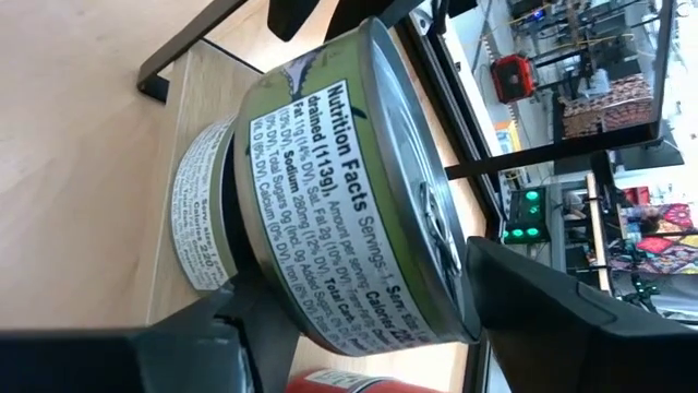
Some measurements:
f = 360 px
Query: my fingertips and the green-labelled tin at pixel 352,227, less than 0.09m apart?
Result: yes
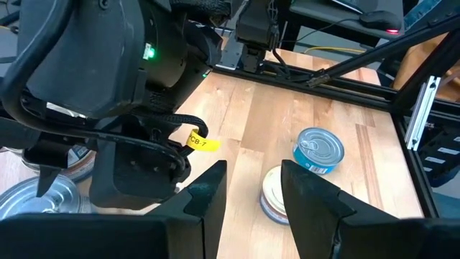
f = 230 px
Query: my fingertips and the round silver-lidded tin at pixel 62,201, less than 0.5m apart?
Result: yes
